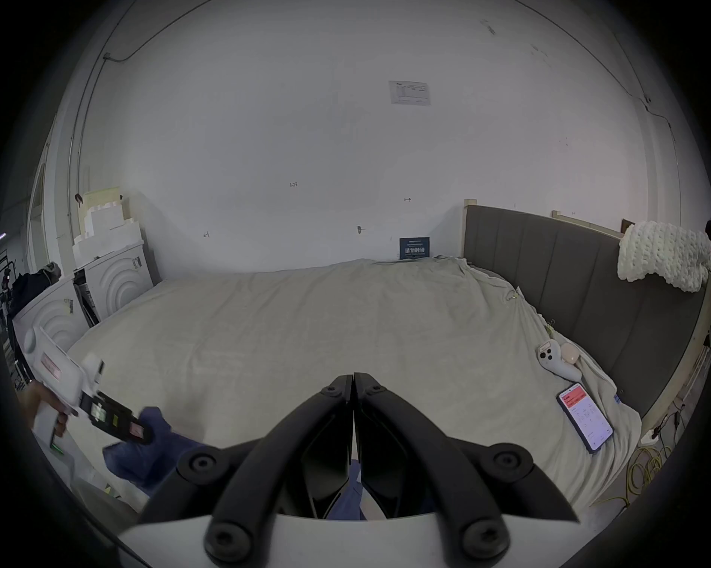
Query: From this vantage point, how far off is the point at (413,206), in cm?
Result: Roughly 110.8 cm.
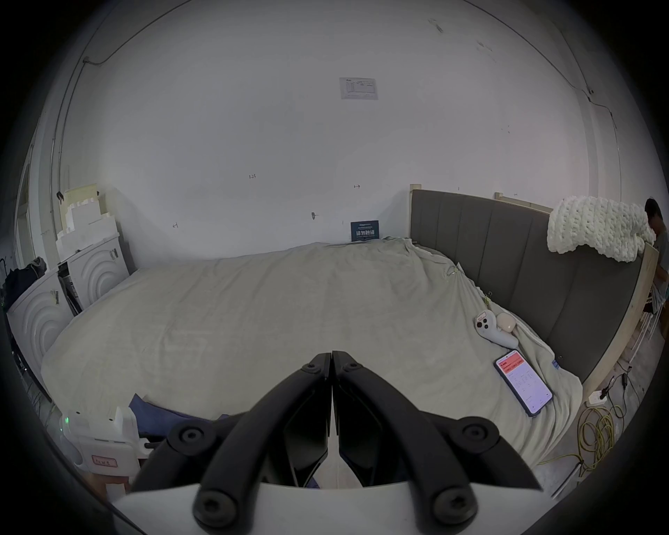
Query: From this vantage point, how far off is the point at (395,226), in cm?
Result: Roughly 124.3 cm.
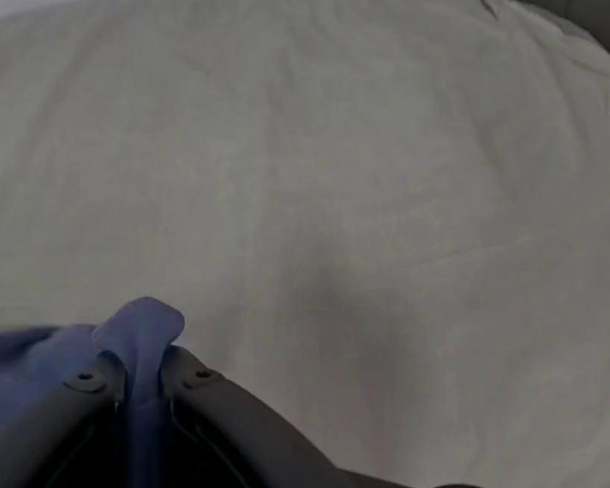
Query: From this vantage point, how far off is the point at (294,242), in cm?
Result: Roughly 33.9 cm.
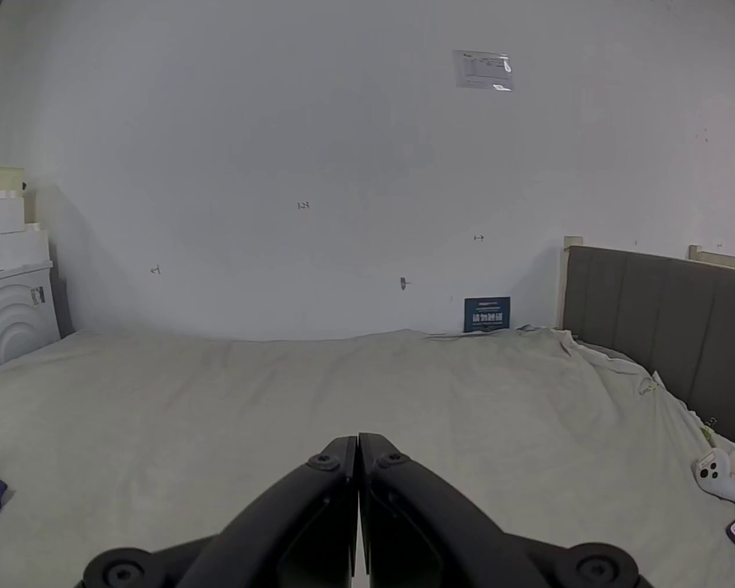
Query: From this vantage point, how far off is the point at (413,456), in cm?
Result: Roughly 49.6 cm.
